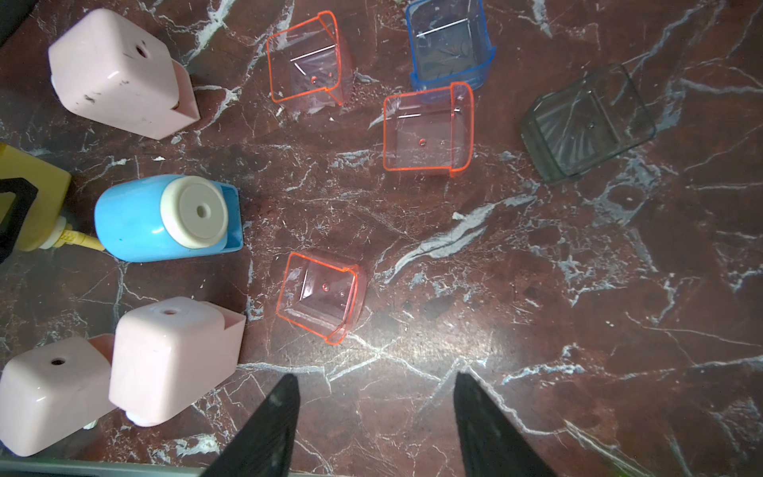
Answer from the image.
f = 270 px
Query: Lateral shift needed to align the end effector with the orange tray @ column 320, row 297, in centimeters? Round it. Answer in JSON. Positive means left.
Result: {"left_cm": 5}
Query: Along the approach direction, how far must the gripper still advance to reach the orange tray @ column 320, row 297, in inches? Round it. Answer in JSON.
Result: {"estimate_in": 5}
